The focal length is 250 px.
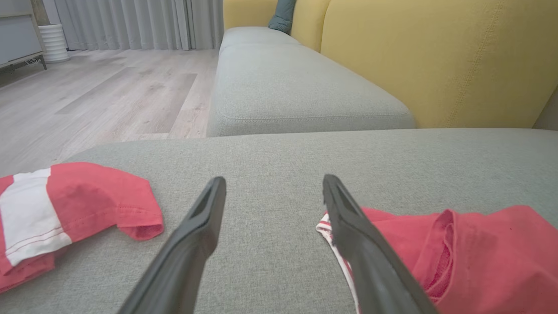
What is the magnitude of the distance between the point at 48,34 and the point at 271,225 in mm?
3419

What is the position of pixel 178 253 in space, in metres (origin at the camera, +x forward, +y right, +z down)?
(0.067, -0.028, 0.027)

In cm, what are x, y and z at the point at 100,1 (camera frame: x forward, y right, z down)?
(295.4, -223.3, -195.4)

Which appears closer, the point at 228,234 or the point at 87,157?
the point at 228,234

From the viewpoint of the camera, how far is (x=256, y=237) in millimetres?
232

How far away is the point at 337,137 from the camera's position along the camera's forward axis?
434 mm

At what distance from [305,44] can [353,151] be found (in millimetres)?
1645

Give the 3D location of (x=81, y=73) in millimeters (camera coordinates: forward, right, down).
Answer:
(2161, -1801, -767)

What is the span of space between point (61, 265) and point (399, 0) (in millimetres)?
1049

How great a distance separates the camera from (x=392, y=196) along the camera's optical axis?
11.17 inches

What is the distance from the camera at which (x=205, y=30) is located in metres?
3.356

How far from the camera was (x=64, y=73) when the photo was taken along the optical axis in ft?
6.989

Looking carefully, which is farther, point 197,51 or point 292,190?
point 197,51

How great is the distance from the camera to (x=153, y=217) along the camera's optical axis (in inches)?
8.92

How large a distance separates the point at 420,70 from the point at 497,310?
0.718 m

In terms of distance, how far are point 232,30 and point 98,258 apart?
2.497m

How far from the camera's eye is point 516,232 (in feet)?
0.634

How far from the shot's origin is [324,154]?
14.53 inches

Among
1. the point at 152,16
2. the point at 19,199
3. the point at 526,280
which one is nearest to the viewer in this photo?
the point at 526,280

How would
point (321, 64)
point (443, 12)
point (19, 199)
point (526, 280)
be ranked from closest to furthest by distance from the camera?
point (526, 280)
point (19, 199)
point (443, 12)
point (321, 64)

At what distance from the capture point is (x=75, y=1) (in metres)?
2.906

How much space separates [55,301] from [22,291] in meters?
0.035

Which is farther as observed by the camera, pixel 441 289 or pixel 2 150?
pixel 2 150
